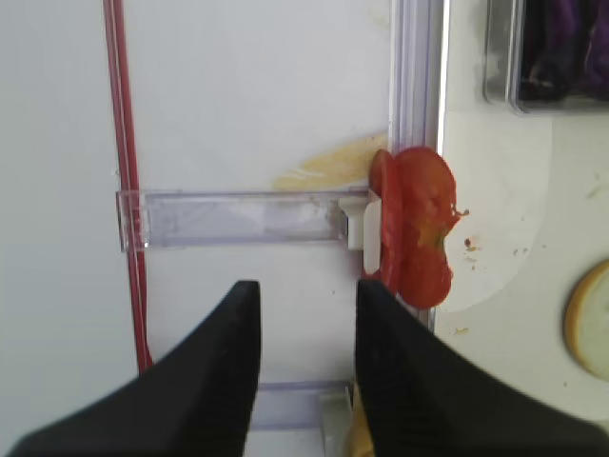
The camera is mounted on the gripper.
Please report the distance between the lens and the tomato slices near 414,223. (Unit: meters) Answer: about 0.253 metres
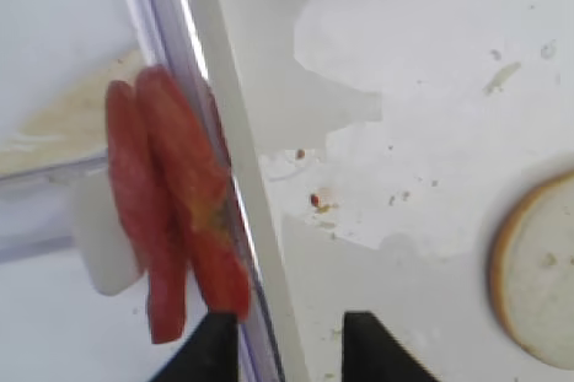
Please report the distance between the lens and the red tomato slices near 181,197. (Unit: meters) Answer: about 0.198 metres
